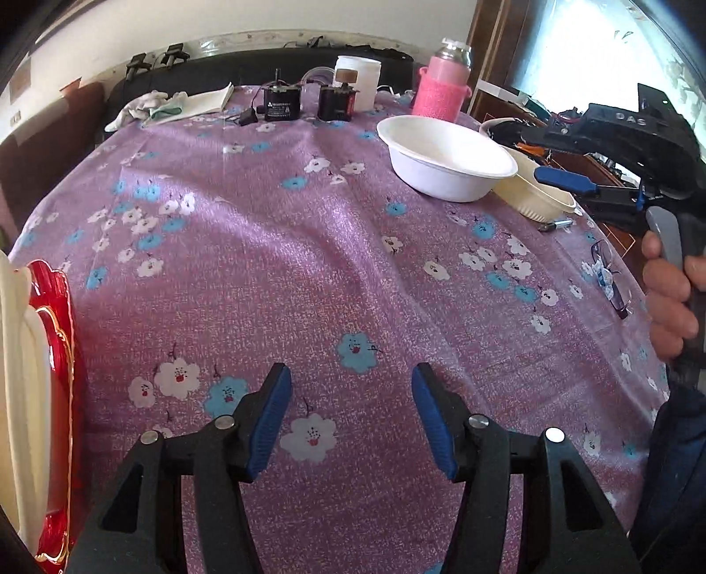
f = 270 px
the surface at x=558, y=298 vs the surface at x=486, y=453, which is further away surface at x=558, y=298
What's the camera's distance to the surface at x=372, y=424 in mm? Roughly is fine. Number only. 118
Let me know the depth of the surface at x=258, y=393. Answer in mm. Roughly is fine. Number only. 91
I need to know which of the surface at x=388, y=164 and the surface at x=462, y=292 is farther from the camera. surface at x=388, y=164
Depth to the surface at x=441, y=502, please. Answer in mm. Roughly is fine. Number only. 94
